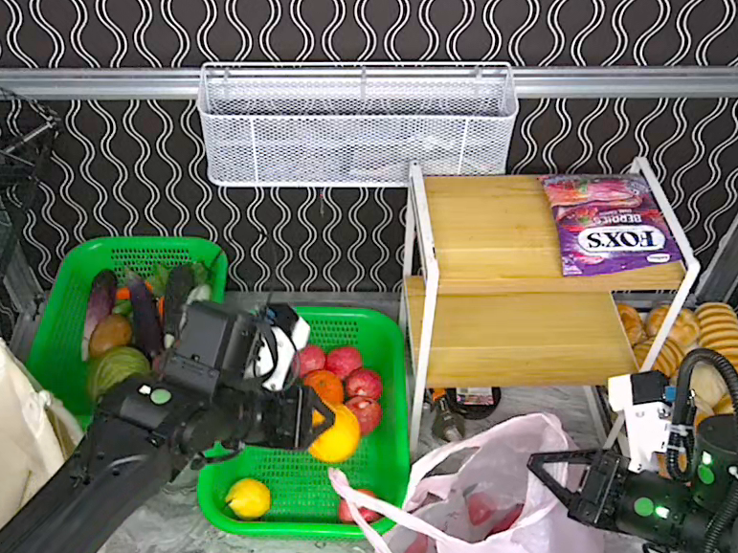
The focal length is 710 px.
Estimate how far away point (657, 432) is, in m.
0.624
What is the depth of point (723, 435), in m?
0.530
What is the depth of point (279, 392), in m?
0.706
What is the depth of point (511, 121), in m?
0.869
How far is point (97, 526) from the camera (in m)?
0.502
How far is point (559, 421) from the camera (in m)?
0.719
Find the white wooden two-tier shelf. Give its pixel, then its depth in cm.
(511, 284), 79.0 cm
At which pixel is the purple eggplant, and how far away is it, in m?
(102, 298), 1.175 m
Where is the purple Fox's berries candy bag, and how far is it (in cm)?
(606, 224), 79.8 cm
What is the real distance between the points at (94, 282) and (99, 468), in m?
0.746
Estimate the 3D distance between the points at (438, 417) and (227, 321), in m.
0.531
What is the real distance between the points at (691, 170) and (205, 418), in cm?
87.4
